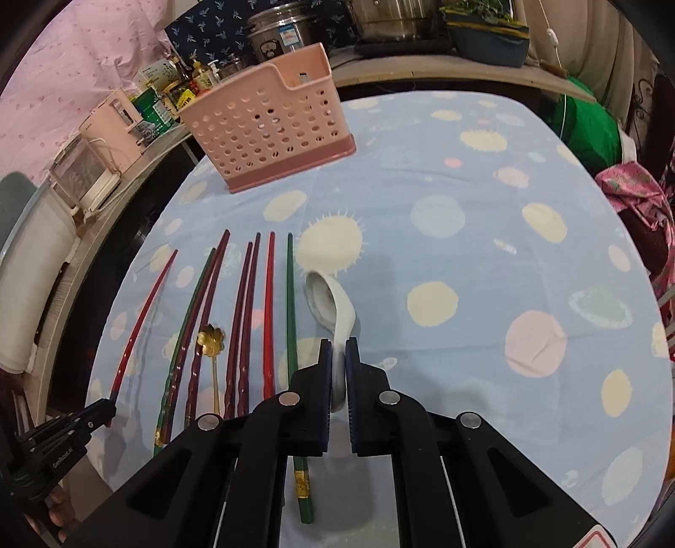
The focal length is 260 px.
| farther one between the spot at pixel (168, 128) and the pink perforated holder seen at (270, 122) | The spot at pixel (168, 128). |
